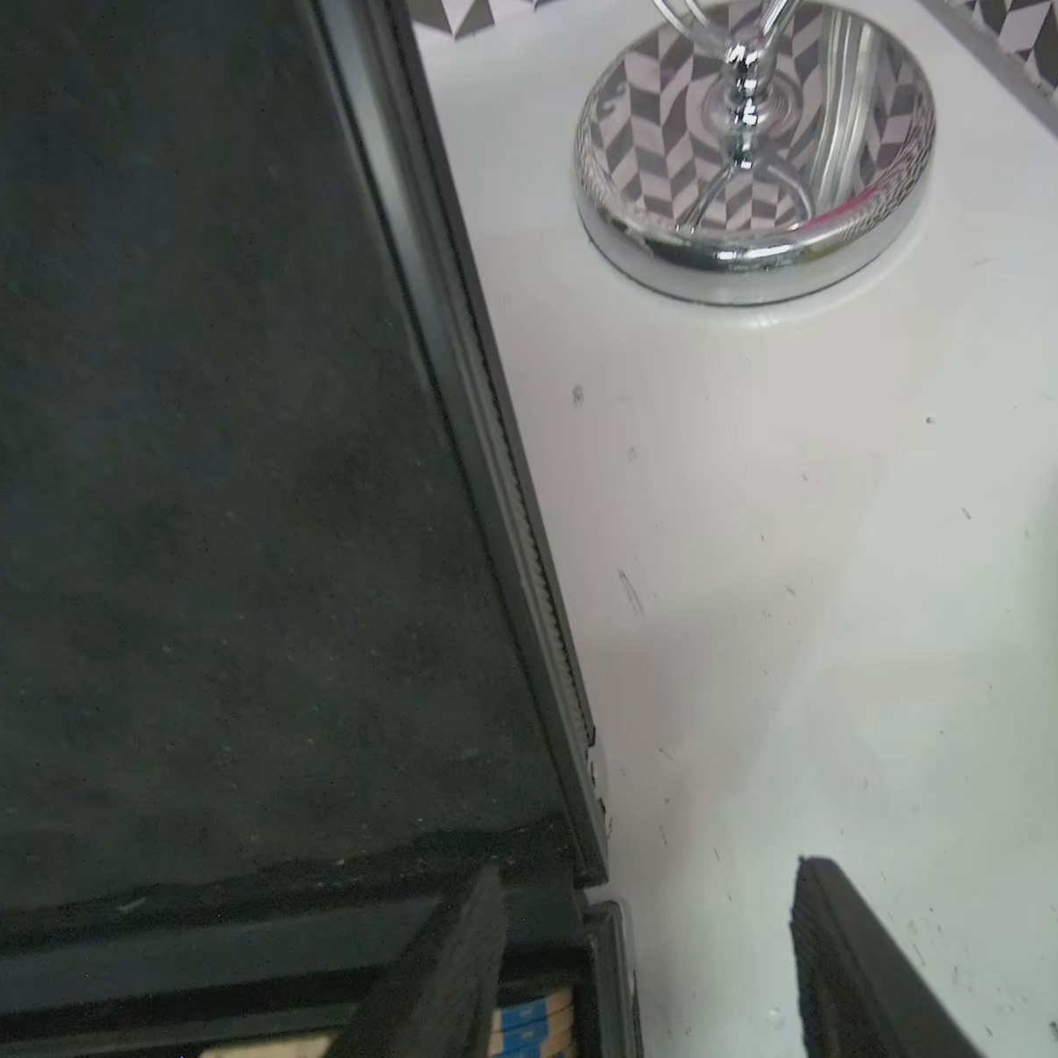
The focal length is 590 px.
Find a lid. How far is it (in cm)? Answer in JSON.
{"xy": [755, 134], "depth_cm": 26.7}
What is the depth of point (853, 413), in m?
0.219
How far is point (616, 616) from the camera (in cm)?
19.8
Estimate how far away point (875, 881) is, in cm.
16.0
